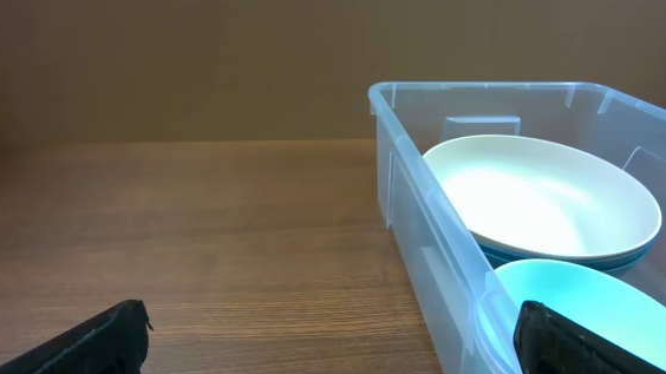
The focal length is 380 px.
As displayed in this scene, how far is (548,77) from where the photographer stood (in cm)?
59.7

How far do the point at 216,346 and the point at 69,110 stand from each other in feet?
1.571

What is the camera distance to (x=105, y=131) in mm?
589

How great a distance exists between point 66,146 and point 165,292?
40.0 centimetres

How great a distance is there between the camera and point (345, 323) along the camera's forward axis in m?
0.308

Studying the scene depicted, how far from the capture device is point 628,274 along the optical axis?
0.353m

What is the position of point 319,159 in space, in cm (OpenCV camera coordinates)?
(-2.0, -4.0, 56.1)

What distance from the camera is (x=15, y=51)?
20.60 inches

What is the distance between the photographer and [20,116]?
567 mm

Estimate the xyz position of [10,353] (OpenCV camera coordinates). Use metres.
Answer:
(-0.237, 0.122, 0.280)

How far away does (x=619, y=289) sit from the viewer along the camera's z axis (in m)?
0.247

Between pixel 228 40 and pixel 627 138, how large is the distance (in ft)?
1.634

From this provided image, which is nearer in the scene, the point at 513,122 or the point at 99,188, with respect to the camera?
the point at 513,122

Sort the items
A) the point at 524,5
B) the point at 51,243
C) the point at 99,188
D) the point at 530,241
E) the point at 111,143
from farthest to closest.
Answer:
the point at 111,143 → the point at 524,5 → the point at 99,188 → the point at 51,243 → the point at 530,241

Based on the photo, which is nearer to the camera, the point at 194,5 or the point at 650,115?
the point at 650,115

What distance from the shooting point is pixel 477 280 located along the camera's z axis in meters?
0.168

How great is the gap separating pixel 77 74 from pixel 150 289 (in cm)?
38.7

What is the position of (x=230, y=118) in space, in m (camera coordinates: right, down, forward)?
(-0.159, -0.106, 0.595)

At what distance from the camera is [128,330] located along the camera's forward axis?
8.7 cm

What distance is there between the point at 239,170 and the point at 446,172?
277 mm

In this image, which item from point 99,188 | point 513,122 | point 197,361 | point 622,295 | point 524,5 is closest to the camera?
point 622,295

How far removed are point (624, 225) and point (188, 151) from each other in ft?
1.768

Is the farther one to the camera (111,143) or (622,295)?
(111,143)
